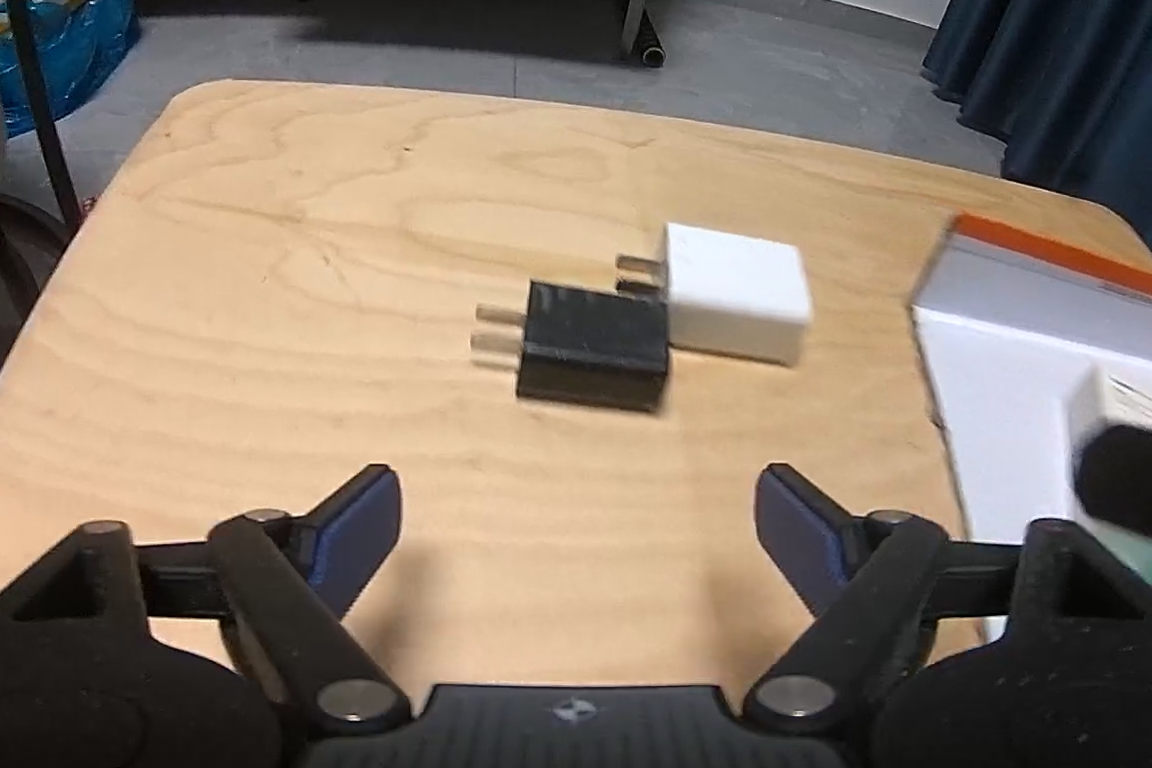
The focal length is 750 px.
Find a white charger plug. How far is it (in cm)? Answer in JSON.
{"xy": [739, 293], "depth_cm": 23.5}
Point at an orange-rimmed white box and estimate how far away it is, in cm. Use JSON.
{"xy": [1113, 281], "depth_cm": 26.4}
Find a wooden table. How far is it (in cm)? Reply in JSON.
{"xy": [285, 276], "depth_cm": 24.2}
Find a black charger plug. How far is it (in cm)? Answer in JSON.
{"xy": [594, 356], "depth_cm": 21.3}
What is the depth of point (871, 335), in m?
0.270
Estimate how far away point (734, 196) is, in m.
0.320
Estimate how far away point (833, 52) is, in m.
1.446
